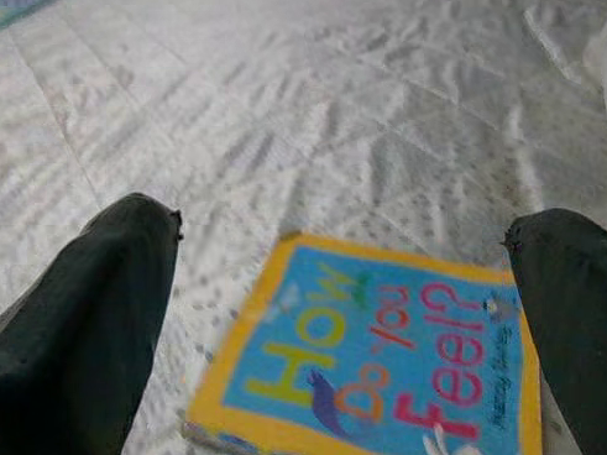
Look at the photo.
Estimate how far from the lens the spot at pixel 412,144 is. Round it. Don't use digits. forty-nine centimetres
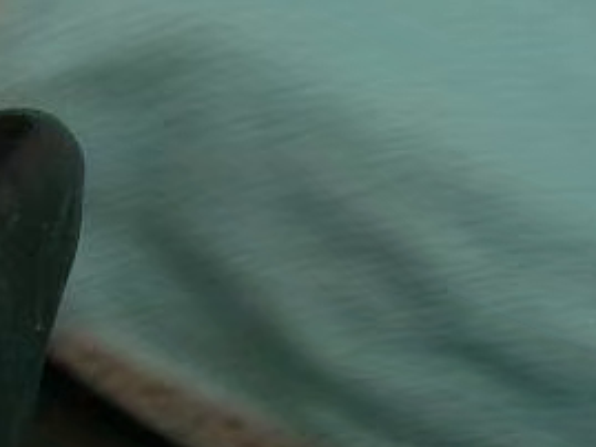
Estimate how far from the lens the spot at pixel 27,133 is. Round it. Don't use digits. nine centimetres
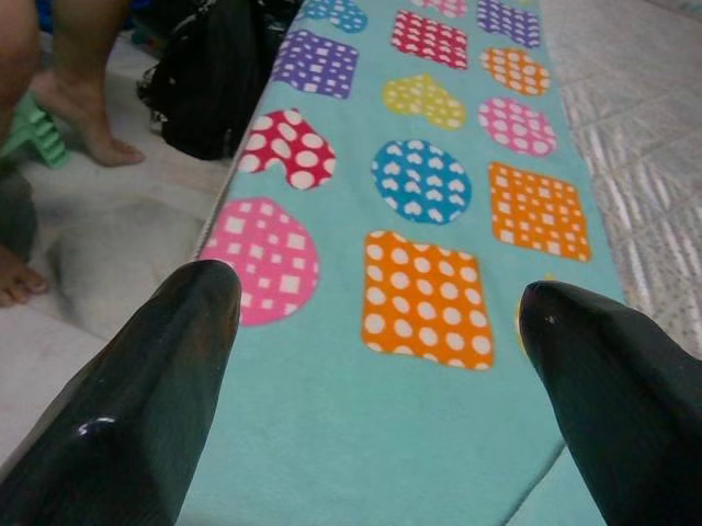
Estimate how far from the lens the spot at pixel 487,294 is. Round it. Don't use digits. forty-seven centimetres
